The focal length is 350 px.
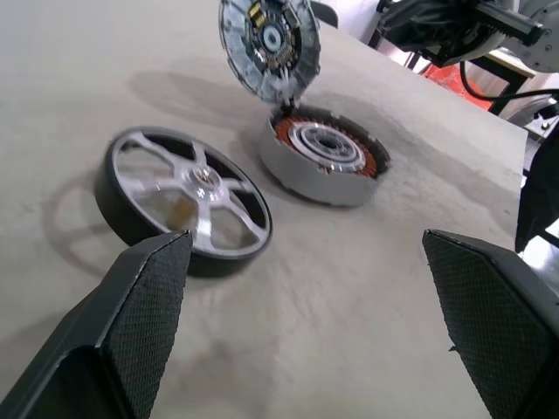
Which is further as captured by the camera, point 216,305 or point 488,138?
point 488,138

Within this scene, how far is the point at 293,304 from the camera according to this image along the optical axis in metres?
0.171

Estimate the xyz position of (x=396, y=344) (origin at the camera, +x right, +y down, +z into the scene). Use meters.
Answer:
(0.057, 0.067, 0.173)

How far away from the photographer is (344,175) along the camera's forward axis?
0.753ft

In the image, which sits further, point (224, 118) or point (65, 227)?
point (224, 118)

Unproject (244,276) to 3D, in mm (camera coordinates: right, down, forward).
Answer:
(-19, 32, 172)

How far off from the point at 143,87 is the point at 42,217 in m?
0.162

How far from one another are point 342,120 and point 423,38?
0.281 ft

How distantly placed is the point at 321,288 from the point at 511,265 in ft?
0.395

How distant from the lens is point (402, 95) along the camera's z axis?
52.4 cm

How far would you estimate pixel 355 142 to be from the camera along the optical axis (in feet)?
0.908

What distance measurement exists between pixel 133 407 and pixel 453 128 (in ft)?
1.737

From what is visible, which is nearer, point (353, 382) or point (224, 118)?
point (353, 382)

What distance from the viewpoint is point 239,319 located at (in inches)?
6.07

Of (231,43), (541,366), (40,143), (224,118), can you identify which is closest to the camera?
(541,366)

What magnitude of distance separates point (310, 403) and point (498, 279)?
9.9 cm

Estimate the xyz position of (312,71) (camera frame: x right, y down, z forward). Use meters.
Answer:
(0.024, -0.115, 0.278)

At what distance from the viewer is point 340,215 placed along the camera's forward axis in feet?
0.789

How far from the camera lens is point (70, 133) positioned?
20.9cm

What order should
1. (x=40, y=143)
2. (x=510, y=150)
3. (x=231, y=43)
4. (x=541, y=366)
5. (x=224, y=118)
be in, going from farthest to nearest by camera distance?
(x=510, y=150)
(x=224, y=118)
(x=231, y=43)
(x=40, y=143)
(x=541, y=366)

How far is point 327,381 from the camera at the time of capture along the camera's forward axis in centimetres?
14.6

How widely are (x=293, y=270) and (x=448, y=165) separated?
274 mm

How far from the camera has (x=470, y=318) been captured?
3.12 inches
